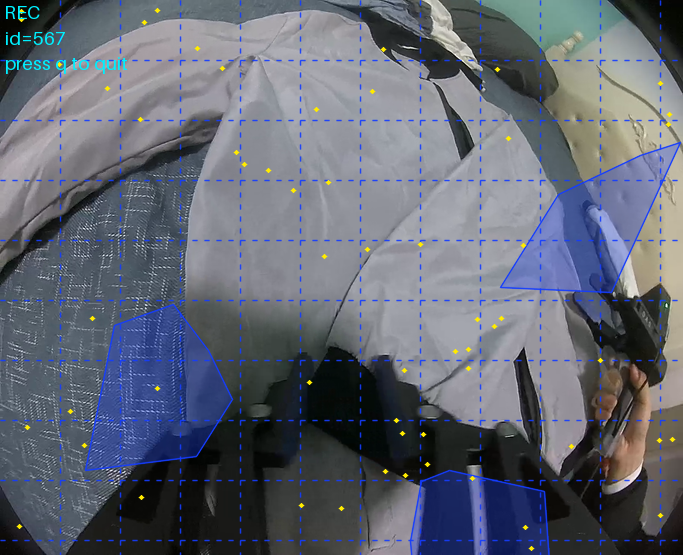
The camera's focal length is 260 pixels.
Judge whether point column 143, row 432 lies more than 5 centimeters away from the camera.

yes

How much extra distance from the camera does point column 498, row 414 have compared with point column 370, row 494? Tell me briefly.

Approximately 5.0 centimeters.

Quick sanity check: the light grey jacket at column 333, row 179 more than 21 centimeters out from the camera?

no

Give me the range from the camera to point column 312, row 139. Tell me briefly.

Approximately 12.8 centimeters.

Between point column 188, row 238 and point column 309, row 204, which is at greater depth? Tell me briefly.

point column 309, row 204

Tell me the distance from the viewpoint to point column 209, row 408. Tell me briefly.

That's 8.9 centimeters.

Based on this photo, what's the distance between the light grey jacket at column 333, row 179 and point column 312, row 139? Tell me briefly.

Approximately 2.7 centimeters.

